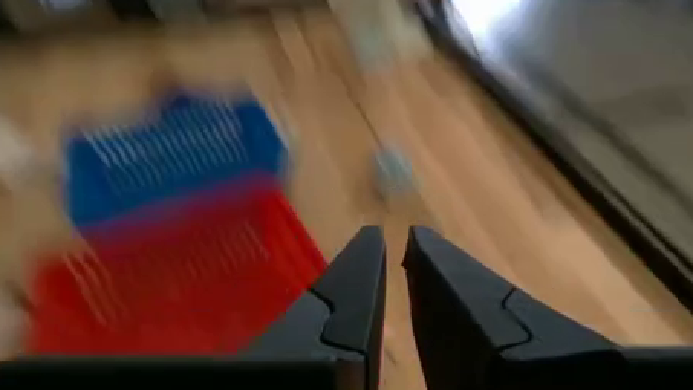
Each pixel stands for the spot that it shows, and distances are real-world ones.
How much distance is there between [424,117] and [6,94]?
444 mm

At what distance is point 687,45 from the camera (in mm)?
2476

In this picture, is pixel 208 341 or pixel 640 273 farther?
pixel 640 273

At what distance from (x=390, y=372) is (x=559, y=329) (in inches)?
10.10

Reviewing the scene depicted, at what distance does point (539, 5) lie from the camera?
2.824 metres

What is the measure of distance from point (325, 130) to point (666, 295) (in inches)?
12.22

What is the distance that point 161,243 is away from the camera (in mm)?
326

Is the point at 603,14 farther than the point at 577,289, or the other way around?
the point at 603,14

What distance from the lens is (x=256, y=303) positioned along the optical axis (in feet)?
1.040

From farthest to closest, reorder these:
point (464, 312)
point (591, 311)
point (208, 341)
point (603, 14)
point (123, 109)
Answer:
point (603, 14) → point (123, 109) → point (591, 311) → point (208, 341) → point (464, 312)

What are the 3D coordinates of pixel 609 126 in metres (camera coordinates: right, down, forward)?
(1.056, -0.277, 1.954)

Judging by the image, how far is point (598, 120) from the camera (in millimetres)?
1983

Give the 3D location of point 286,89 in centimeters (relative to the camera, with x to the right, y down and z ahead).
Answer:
(-6.5, -11.5, 53.7)

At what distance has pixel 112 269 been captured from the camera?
1.043 ft

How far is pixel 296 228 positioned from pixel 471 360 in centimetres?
25.4

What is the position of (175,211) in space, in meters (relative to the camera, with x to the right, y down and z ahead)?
(-0.110, 0.010, 0.323)

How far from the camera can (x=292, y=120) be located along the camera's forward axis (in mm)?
496

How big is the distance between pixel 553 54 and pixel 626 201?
225.8cm

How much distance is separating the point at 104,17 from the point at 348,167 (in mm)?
423

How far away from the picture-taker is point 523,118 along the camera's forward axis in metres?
0.482

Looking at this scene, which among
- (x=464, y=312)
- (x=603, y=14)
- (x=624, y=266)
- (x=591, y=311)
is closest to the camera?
(x=464, y=312)

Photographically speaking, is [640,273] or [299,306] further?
[640,273]

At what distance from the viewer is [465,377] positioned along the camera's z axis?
70 millimetres
